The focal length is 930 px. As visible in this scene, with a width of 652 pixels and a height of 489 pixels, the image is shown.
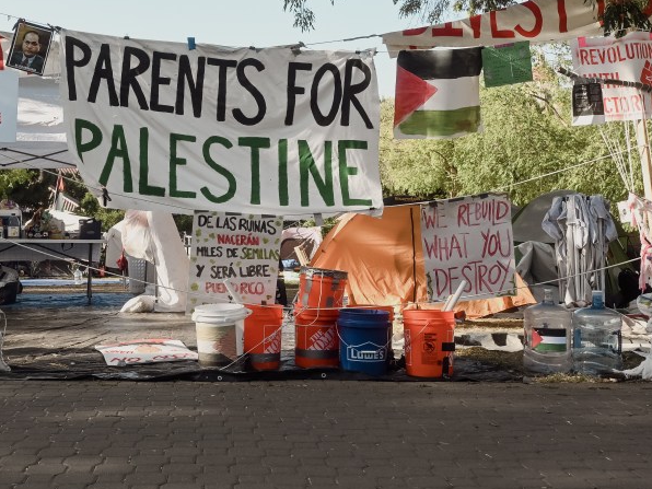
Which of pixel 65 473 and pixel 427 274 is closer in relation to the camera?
pixel 65 473

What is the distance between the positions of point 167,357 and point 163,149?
2.11 m

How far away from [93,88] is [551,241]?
7.72m

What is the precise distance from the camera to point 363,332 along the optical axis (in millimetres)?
8728

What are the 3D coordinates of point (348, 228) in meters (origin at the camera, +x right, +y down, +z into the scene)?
(0.30, -0.24, 13.43)

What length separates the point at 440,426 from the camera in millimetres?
6736

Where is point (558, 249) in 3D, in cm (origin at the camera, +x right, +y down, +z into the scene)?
(294, 5, 1245)

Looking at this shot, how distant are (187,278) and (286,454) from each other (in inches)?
326

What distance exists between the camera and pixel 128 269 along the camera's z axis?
50.4 feet

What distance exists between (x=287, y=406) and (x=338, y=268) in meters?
6.23

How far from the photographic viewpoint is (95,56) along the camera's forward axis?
878 centimetres

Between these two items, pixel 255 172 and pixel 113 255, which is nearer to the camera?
pixel 255 172

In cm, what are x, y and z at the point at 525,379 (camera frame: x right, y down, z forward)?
(177, 120, 879)

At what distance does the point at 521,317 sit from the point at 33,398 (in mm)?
8292

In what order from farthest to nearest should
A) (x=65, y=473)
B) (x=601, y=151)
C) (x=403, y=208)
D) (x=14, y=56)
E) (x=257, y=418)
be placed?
1. (x=601, y=151)
2. (x=403, y=208)
3. (x=14, y=56)
4. (x=257, y=418)
5. (x=65, y=473)

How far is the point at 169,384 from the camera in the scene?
809cm

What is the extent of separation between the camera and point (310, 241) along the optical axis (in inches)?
784

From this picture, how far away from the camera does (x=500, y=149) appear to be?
3043 centimetres

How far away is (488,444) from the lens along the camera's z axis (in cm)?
622

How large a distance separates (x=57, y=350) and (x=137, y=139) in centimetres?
259

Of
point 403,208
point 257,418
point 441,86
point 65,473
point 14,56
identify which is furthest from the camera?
point 403,208

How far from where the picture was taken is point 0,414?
662 centimetres

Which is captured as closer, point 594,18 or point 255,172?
point 255,172
